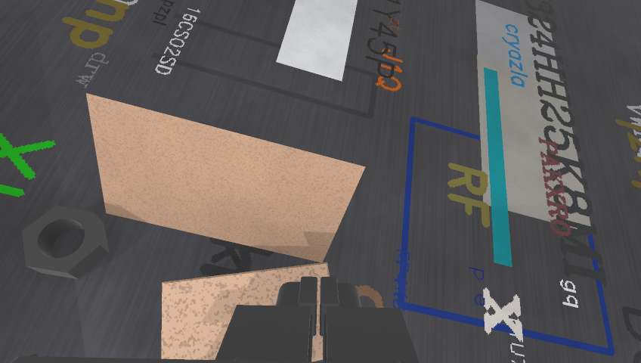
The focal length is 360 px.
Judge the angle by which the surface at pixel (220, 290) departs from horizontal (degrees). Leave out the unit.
0
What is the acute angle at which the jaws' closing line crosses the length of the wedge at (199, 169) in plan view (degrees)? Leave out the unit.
9
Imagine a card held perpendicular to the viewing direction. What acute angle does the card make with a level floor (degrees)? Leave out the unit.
29
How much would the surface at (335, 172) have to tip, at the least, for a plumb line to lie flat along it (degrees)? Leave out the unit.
22
